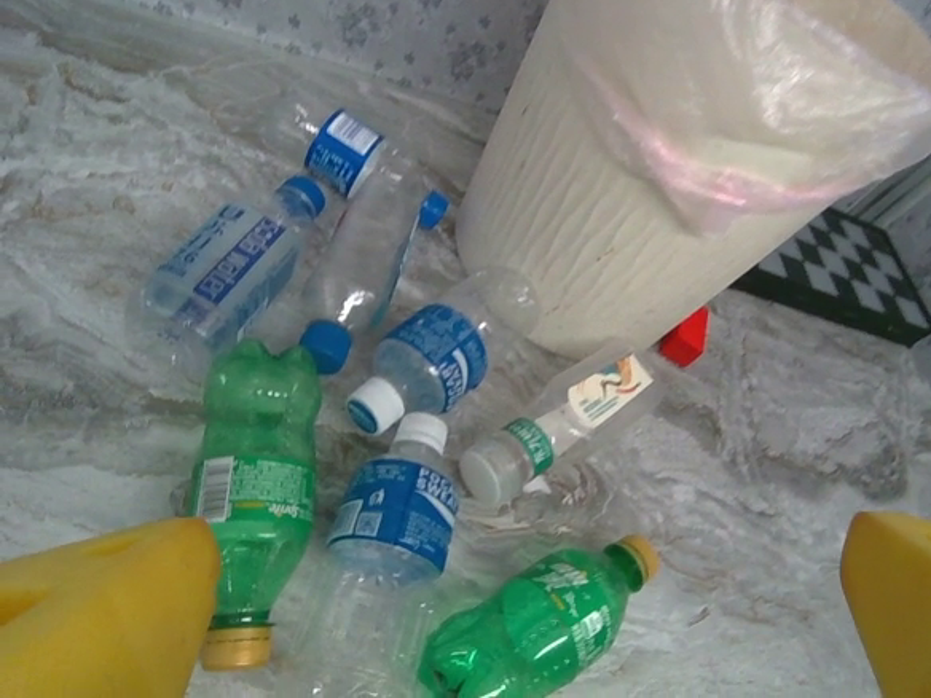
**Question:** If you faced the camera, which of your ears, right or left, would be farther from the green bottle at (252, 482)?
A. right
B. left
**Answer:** B

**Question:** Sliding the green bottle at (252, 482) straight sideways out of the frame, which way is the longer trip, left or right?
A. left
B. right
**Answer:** B

